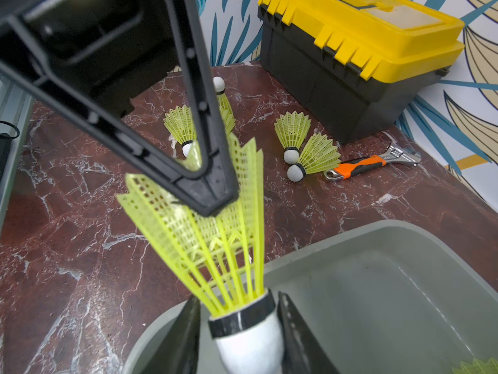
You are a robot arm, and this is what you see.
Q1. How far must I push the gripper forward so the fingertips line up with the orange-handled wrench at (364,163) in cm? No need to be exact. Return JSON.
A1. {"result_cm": 28}

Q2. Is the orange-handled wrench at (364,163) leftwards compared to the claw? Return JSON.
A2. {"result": false}

